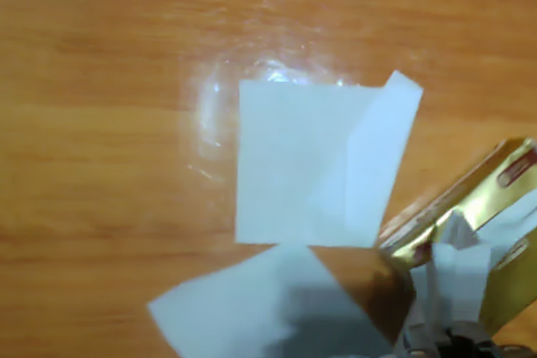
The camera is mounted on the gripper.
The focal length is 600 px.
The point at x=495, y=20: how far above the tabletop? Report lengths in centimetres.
0.0 cm

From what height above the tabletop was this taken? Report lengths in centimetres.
42.8 cm

